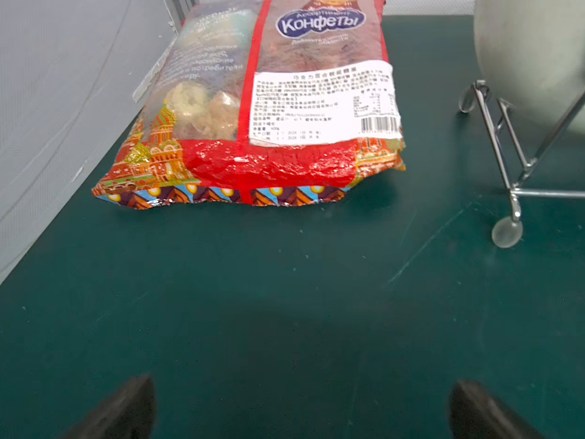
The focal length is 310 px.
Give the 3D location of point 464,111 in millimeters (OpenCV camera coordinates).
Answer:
(136, -80, 243)

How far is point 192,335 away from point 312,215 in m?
0.097

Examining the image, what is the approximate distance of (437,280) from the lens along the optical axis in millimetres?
171

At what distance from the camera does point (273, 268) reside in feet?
0.619

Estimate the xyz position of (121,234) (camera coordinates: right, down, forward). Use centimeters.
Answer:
(-11.7, 1.0, 22.0)

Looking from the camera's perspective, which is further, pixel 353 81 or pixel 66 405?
pixel 353 81

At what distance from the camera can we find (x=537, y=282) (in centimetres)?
16.2

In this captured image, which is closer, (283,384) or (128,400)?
(128,400)

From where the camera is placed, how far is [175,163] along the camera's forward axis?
0.211m

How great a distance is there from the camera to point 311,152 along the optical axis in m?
0.195

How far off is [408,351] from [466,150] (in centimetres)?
14.4

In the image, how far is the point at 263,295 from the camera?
0.180m

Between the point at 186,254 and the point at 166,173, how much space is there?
0.054 meters

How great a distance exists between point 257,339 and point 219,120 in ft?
0.435

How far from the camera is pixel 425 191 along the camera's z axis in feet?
0.674

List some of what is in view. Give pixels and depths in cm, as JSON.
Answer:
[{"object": "candy bag", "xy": [261, 92], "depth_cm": 21.9}]

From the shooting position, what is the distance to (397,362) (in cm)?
15.0

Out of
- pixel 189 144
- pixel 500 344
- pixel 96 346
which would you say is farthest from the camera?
pixel 189 144
